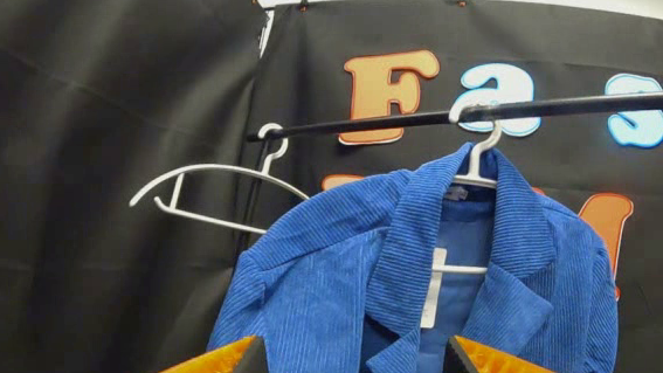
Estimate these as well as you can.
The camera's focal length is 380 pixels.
(1) Quick one: depth of the blue corduroy jacket located at x=364, y=319? Round it.
Solution: The blue corduroy jacket located at x=364, y=319 has a depth from the camera of 0.29 m.
(2) Between the spot at x=372, y=78 and the spot at x=320, y=368, which is at greater depth?
Solution: Comparing the spot at x=320, y=368 and the spot at x=372, y=78, the more distant object is the spot at x=372, y=78.
(3) What is the depth value of the spot at x=605, y=101? Round it.
Solution: Looking through the camera, the spot at x=605, y=101 is about 0.26 m away.
